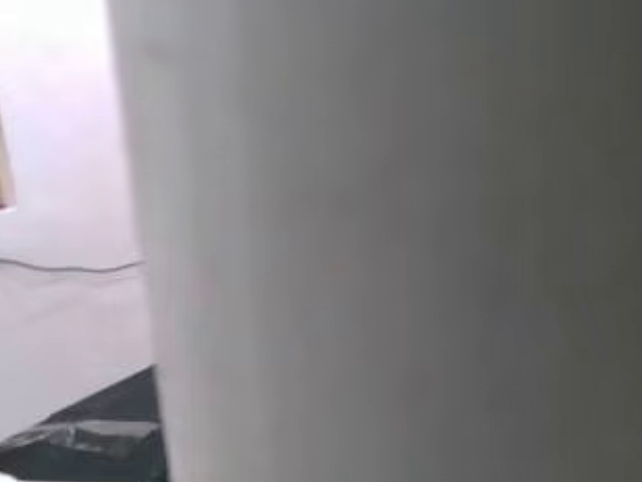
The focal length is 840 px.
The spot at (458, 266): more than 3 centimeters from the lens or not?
Yes
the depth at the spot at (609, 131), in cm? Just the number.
4.8
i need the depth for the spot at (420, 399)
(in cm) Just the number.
5.3
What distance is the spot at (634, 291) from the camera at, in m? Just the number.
0.050
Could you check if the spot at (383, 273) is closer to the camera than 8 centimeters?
Yes
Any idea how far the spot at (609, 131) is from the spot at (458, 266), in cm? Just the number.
1.2
